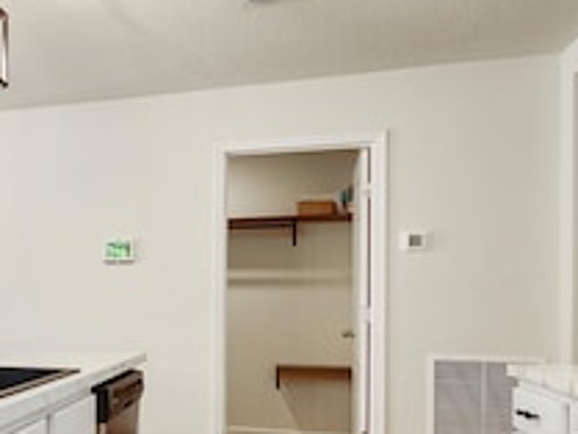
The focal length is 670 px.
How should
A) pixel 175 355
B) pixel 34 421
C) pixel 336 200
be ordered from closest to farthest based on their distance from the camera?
pixel 34 421 → pixel 175 355 → pixel 336 200

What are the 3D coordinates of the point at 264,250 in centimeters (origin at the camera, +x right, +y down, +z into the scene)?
(-26, 29, 596)

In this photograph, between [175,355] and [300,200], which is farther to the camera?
[300,200]

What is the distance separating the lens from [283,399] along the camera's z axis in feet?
18.9

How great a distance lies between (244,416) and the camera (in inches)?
226

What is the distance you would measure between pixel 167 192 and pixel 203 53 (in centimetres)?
90

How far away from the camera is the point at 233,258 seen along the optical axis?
234 inches

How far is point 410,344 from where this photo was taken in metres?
4.09

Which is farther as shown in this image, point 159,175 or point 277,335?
point 277,335

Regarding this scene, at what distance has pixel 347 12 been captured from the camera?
133 inches

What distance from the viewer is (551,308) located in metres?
4.13

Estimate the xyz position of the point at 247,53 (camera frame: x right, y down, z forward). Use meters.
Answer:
(-0.26, -0.84, 3.75)

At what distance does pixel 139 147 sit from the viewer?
426 cm

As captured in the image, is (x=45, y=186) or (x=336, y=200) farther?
(x=336, y=200)

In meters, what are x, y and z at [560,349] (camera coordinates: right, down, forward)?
(1.28, 0.71, 4.04)

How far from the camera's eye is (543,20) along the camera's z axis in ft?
12.3

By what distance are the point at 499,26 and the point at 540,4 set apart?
23cm

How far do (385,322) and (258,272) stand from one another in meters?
2.01

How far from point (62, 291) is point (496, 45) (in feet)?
8.84

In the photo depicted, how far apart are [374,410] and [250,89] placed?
1.98m

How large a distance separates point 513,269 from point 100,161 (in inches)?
93.6

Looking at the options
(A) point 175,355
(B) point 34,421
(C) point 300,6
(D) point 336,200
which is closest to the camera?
(B) point 34,421

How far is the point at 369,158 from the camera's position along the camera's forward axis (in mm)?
4306
